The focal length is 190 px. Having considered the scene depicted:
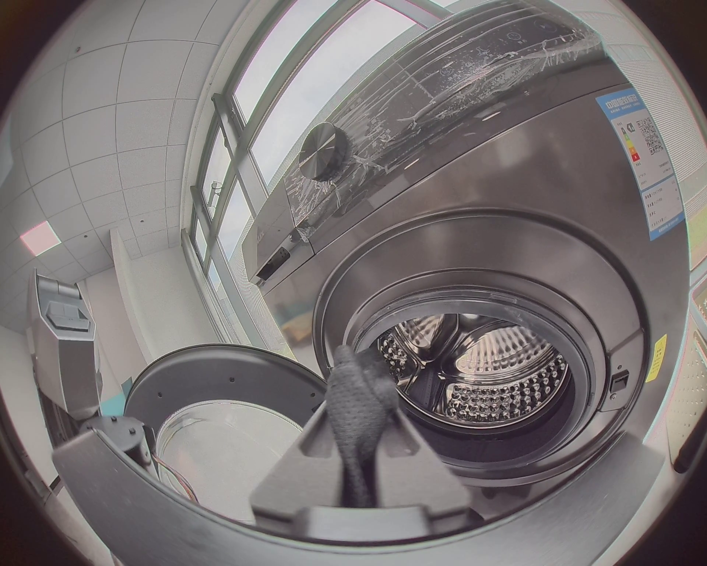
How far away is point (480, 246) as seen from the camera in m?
0.133

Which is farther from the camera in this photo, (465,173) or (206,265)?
(206,265)

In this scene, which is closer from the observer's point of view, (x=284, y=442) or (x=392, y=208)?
(x=392, y=208)

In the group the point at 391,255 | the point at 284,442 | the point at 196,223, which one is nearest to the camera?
the point at 391,255

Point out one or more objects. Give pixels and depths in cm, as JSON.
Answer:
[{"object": "shiny drum", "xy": [478, 368], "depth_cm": 42.3}]

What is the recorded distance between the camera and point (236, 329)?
2.851 meters

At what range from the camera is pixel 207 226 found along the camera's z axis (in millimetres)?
2242

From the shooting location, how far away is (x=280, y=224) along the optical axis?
0.248 meters

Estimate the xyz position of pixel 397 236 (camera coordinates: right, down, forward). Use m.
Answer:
(0.040, -0.042, 0.169)

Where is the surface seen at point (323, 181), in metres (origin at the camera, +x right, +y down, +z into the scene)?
(-0.031, -0.104, 0.182)

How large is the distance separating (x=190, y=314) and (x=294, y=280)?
12.923 ft

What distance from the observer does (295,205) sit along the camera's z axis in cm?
22.0

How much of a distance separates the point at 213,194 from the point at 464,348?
2575 mm

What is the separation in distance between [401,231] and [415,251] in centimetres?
2.2

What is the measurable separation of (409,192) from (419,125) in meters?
0.054

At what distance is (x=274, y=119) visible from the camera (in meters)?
1.069

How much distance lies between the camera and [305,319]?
30.4 cm

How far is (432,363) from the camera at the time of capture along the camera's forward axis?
1.761 ft
